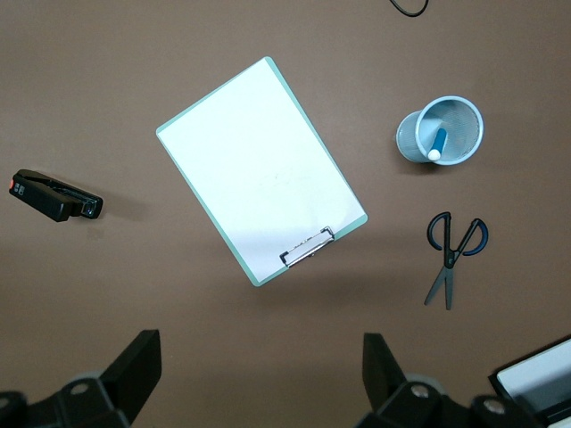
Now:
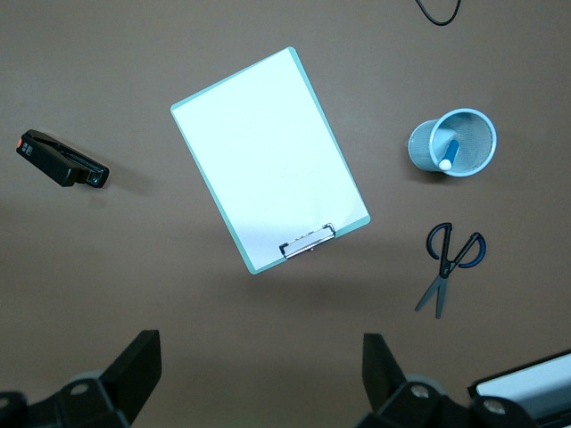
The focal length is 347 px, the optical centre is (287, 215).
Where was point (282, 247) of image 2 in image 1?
[282, 256]
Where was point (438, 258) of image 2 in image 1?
[441, 248]
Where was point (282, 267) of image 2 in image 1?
[285, 275]
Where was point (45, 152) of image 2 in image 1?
[37, 189]
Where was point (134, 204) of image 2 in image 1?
[131, 231]
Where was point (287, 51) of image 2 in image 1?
[264, 61]
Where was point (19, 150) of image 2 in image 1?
[11, 191]
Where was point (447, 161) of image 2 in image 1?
[435, 151]
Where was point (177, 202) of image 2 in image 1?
[174, 224]
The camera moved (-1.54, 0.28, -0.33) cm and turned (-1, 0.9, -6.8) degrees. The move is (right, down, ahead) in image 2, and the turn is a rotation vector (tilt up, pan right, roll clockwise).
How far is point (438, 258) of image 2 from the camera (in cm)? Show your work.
Same point in image 1: (441, 248)
Lens distortion: small
Without the rotation = (441, 248) rotated by (1, -0.9, 6.8) degrees = (430, 259)
Disparity in x = 430 - 438 = -8 px, too small to triangulate
Depth by eye ≈ 57.0 cm
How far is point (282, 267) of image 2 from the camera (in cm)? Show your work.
Same point in image 1: (285, 275)
Lens distortion: small
Without the rotation = (285, 275) rotated by (1, -0.9, 6.8) degrees = (273, 268)
Disparity in x = 273 - 282 = -9 px, too small to triangulate
Depth by eye ≈ 58.5 cm
